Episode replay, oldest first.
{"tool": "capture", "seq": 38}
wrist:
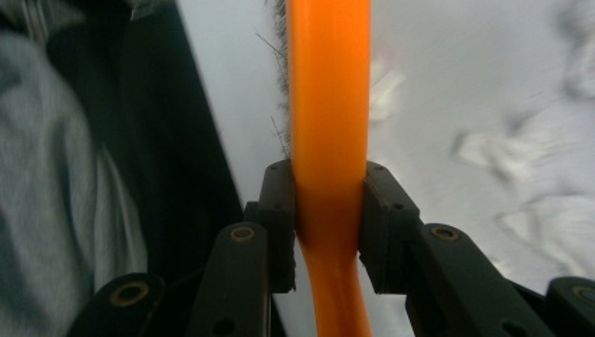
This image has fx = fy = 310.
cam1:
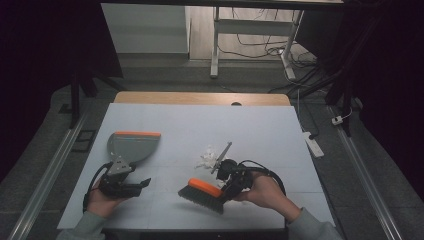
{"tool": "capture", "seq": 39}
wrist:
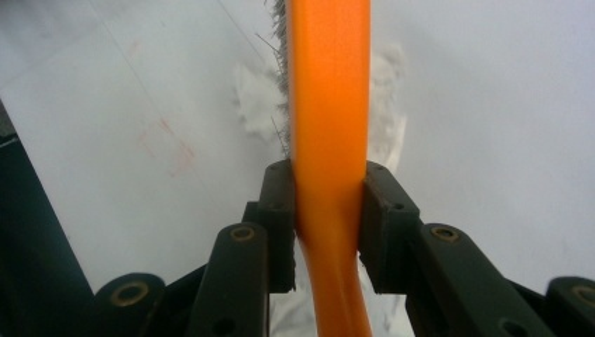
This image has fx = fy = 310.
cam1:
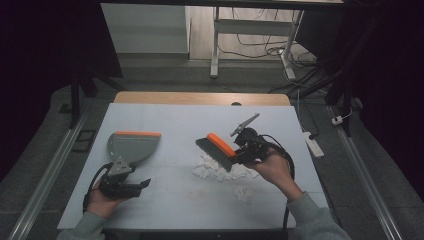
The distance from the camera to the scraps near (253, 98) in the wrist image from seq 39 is 23.3 cm.
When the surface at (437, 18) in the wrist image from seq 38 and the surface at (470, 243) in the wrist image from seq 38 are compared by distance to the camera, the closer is the surface at (470, 243) in the wrist image from seq 38.
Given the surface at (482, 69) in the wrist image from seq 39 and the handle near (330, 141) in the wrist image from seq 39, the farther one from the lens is the surface at (482, 69) in the wrist image from seq 39.
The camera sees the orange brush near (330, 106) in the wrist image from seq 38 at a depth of 8.5 cm.
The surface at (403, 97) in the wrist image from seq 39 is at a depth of 22.2 cm.
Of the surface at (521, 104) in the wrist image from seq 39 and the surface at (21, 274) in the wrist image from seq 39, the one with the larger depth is the surface at (21, 274) in the wrist image from seq 39.
